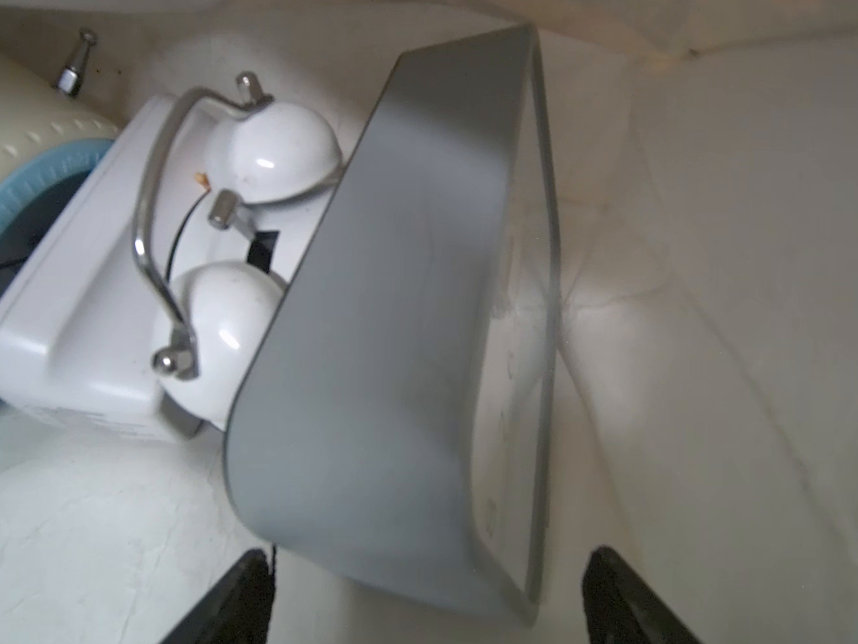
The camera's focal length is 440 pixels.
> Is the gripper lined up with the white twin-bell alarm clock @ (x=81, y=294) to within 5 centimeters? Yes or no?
no
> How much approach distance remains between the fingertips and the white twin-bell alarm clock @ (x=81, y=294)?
around 27 millimeters
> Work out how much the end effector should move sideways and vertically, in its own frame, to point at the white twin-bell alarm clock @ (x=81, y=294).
78 millimeters to the left and 51 millimeters up
